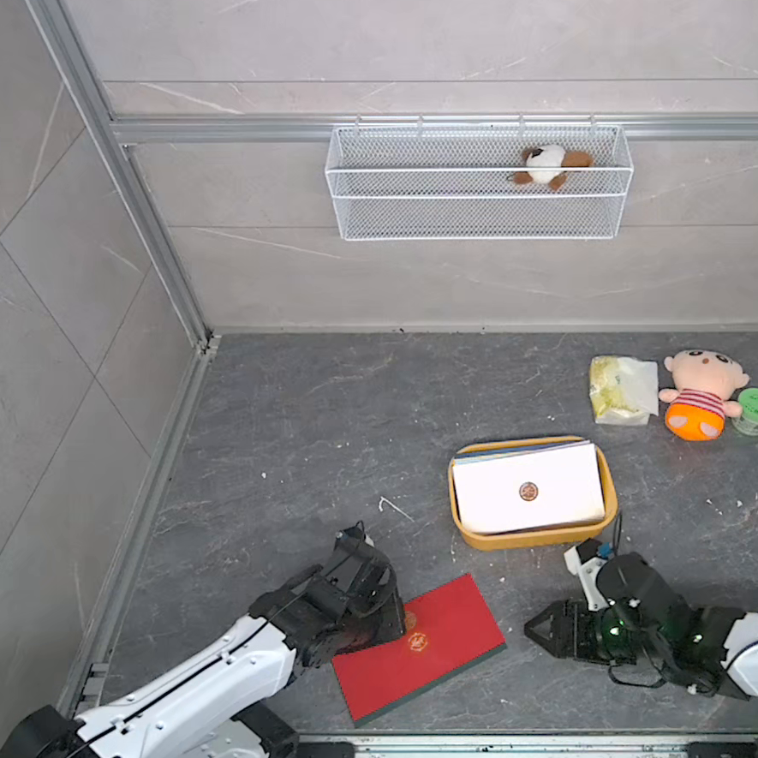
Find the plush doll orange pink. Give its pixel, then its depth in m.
(699, 404), 1.043 m
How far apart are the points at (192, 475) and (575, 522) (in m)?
0.63
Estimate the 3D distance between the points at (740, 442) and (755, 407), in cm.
6.6
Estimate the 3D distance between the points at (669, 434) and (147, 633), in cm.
85.2
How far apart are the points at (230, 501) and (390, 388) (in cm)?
33.1
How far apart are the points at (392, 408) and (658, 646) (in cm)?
61.4
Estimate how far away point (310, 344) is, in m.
1.21
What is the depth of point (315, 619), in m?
0.63
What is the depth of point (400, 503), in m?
0.99
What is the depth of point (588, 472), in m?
0.96
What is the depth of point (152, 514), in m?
1.00
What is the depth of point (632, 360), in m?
1.14
